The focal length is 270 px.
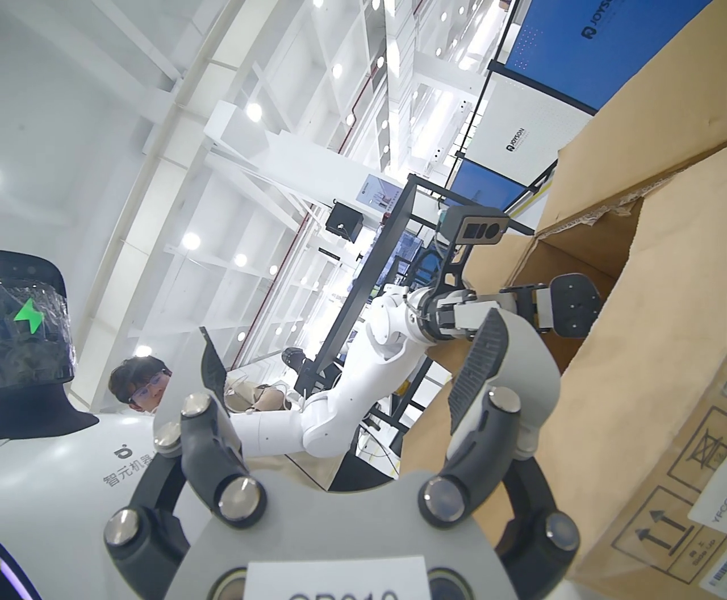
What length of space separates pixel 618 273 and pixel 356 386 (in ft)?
1.354

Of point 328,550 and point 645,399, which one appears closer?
point 328,550

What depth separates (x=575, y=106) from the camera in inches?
82.50

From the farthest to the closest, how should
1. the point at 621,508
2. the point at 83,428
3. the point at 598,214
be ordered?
the point at 83,428 > the point at 598,214 > the point at 621,508

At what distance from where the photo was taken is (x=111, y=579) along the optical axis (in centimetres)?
24.6

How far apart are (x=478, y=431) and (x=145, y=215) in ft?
15.173

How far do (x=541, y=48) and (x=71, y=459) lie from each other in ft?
10.267

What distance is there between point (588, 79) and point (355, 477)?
307.6 centimetres

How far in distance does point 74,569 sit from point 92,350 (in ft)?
16.120

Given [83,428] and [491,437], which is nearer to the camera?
[491,437]

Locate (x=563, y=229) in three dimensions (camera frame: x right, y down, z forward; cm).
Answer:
(24.5, -8.6, 30.8)

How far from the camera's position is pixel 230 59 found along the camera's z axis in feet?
11.013

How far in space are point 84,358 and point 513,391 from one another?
5.388 metres

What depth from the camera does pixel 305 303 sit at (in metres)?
6.669

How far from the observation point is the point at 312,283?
6.586 meters

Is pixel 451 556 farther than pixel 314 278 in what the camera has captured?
No

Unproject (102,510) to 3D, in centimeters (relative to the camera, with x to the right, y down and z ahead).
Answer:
(-26.9, 22.1, 27.3)

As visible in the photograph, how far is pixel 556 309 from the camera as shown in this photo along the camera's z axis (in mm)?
256

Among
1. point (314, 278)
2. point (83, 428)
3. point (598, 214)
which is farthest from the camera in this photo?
point (314, 278)

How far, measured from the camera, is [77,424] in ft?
1.126

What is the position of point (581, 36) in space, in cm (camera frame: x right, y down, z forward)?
(156.2, -183.2, 160.4)

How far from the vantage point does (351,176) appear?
398.8cm

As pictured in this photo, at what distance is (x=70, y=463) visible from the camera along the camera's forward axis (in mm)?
290
